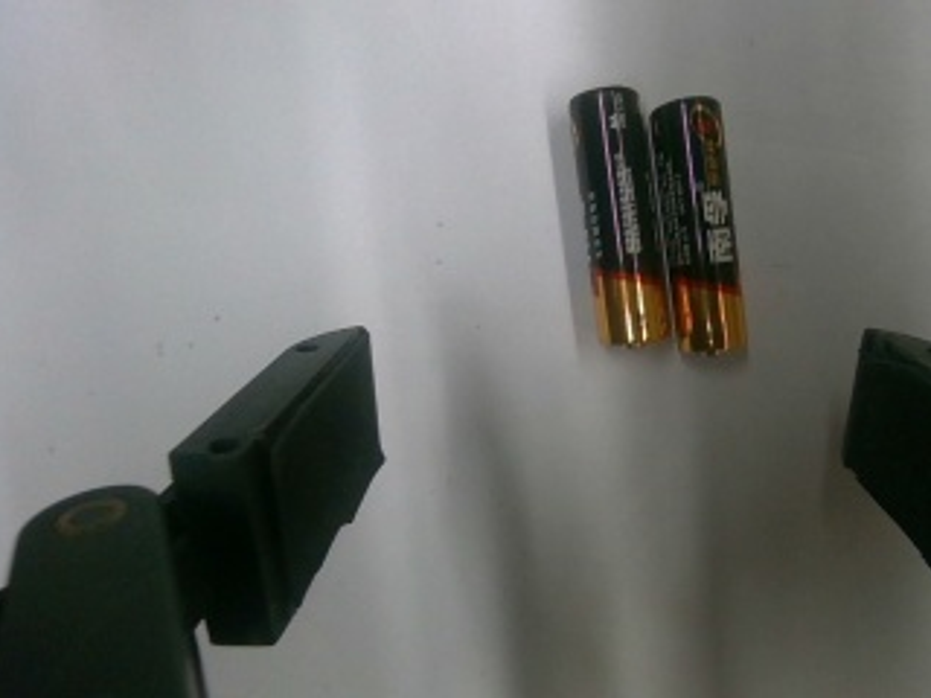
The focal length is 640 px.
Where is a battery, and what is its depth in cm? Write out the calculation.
Position in the image: (606, 117)
Endpoints: (603, 87), (637, 344)
Size in the image = √((637 − 603)² + (344 − 87)²) = 259 px
True size ≈ 4.8 cm
Distance from the camera = focal length × true size / size in the image = 640 × 4.8 / 259 = 11.9 cm
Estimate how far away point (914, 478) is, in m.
0.09
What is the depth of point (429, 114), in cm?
12.9
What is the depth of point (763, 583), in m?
0.14
